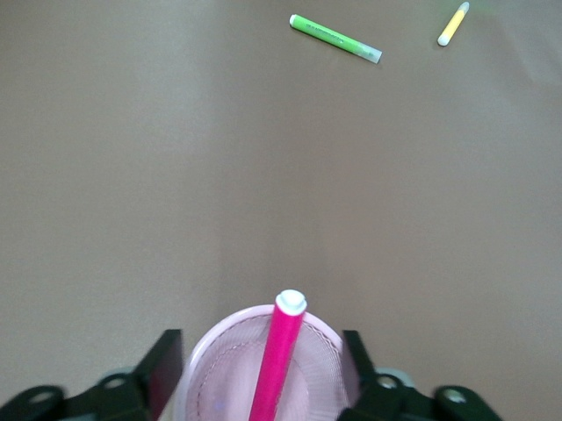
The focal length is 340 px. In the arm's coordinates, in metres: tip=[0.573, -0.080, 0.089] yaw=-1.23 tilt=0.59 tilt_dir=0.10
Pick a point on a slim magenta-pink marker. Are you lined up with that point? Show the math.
Slim magenta-pink marker: at (277, 360)
Going straight down, the gripper lands at: (252, 356)
Error right in the image ≈ 0.010 m
Error up in the image ≈ -0.006 m
Image right, in the arm's axes = (cos(yaw), sin(yaw)) = (cos(-1.23), sin(-1.23)) = (0.334, -0.942)
Image up, in the arm's axes = (-sin(yaw), cos(yaw)) = (0.942, 0.334)
Move = error right × image right + error up × image up = 0.010 × (0.334, -0.942) + (-0.006) × (0.942, 0.334) = (-0.002, -0.011) m
Target = tip + move = (0.573, -0.080) + (-0.002, -0.011) = (0.571, -0.091) m
Distance to move = √((-0.002)² + (-0.011)²) = 0.011 m
Lined up (within 0.02 m)? 0.011 < 0.02, so yes
